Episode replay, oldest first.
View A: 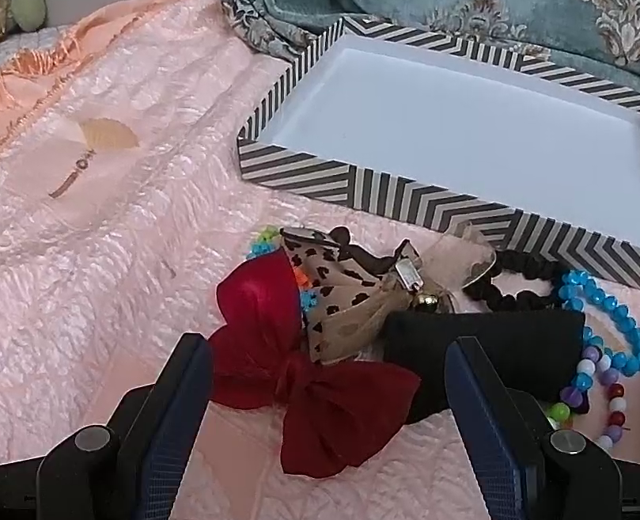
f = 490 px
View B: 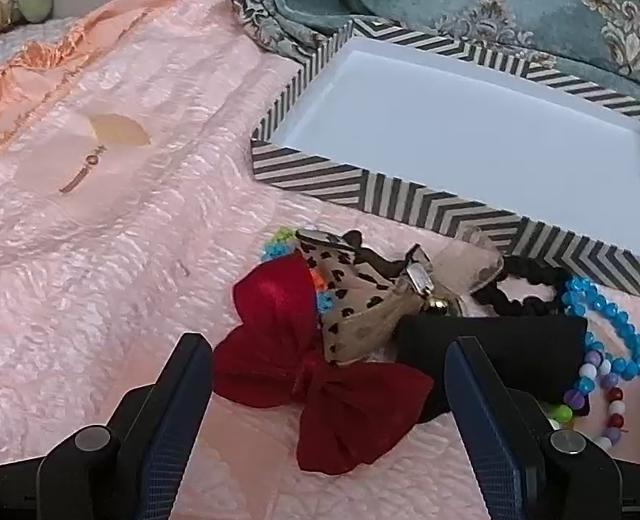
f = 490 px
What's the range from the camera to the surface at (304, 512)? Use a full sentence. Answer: The distance between the lens and the surface at (304, 512) is 19.5 centimeters.
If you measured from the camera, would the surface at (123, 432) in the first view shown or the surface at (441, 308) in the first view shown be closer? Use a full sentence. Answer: Between the surface at (123, 432) in the first view shown and the surface at (441, 308) in the first view shown, the lens is nearest to the surface at (123, 432) in the first view shown.
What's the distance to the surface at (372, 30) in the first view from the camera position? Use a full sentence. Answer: The distance between the lens and the surface at (372, 30) in the first view is 43.1 centimeters.
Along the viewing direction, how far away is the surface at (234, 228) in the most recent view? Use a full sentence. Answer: The depth of the surface at (234, 228) in the most recent view is 30.2 centimeters.
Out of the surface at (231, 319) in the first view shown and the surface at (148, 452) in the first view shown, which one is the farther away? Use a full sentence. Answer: Between the surface at (231, 319) in the first view shown and the surface at (148, 452) in the first view shown, the object deeper in the scene is the surface at (231, 319) in the first view shown.
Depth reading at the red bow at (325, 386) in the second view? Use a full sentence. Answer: From the lens, the red bow at (325, 386) in the second view is about 21.1 centimeters away.
